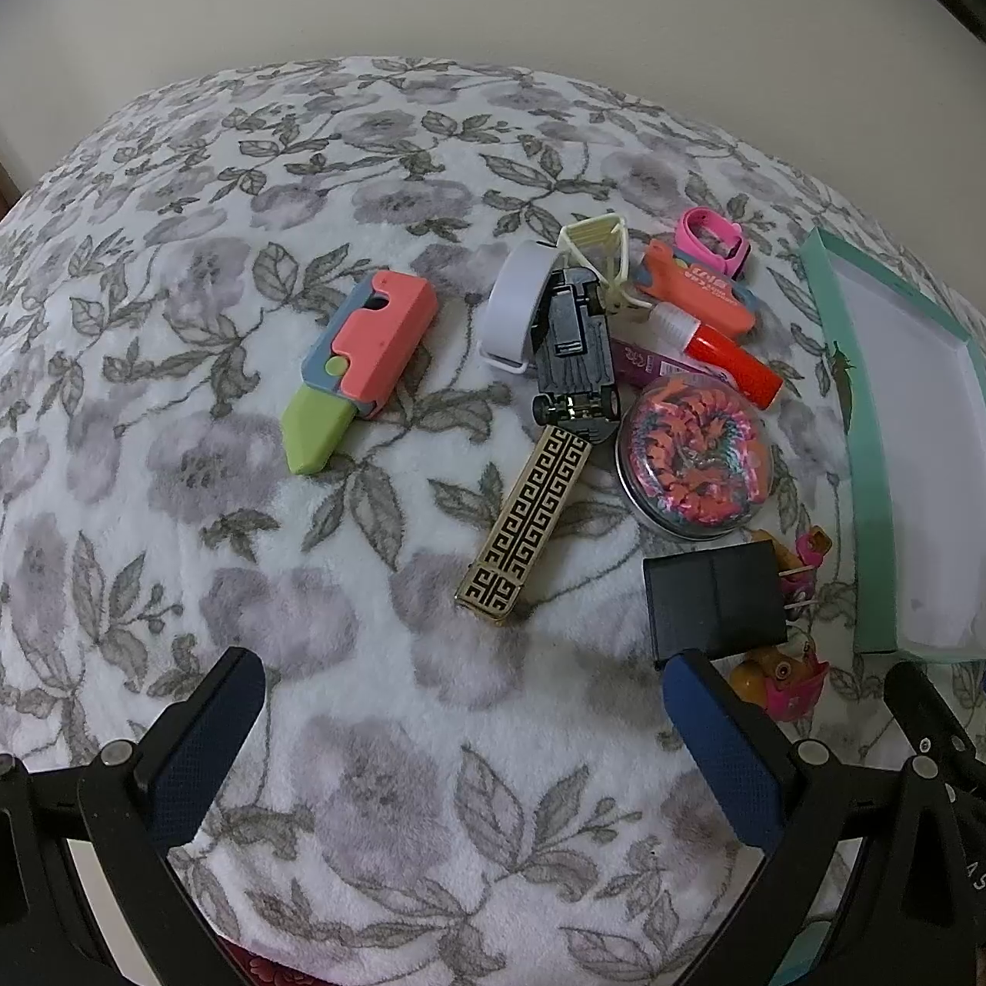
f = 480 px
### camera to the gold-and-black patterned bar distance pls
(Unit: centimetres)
about 17.7 centimetres

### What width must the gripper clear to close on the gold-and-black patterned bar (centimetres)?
about 2.1 centimetres

